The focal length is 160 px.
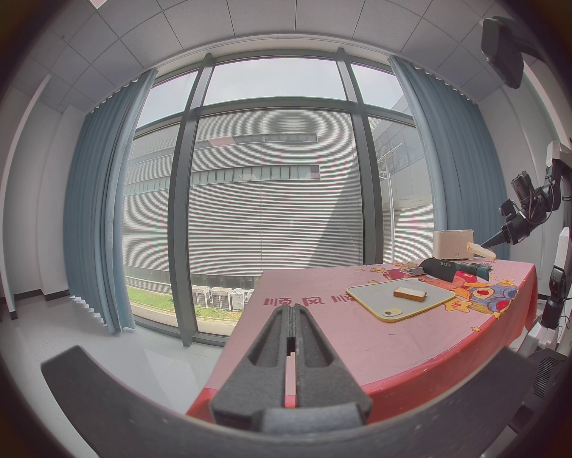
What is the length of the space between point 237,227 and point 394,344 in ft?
3.528

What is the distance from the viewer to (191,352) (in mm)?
843

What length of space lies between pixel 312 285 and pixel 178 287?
1.007 metres

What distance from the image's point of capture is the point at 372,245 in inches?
39.68

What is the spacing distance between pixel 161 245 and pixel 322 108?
67.47 inches

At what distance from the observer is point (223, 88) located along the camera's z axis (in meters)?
1.134

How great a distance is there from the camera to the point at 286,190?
1106 millimetres

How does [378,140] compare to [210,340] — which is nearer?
[210,340]

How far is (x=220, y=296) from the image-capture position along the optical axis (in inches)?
43.00

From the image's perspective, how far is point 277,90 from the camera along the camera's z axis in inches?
44.39

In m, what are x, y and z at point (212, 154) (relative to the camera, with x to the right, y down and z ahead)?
(-0.599, -0.573, 1.102)

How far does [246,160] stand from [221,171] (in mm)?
206

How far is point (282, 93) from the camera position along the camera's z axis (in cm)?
112.5

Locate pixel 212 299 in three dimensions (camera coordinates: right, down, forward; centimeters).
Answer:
(-59.3, 56.9, 109.1)

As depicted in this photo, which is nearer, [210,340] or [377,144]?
[210,340]

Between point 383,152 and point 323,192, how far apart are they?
640mm

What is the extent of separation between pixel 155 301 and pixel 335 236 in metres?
1.621

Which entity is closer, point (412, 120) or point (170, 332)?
point (170, 332)

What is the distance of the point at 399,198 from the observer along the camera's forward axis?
3.569ft

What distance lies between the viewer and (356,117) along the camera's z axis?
1067 mm

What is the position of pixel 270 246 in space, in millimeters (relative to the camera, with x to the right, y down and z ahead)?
(-122, 139, 1101)
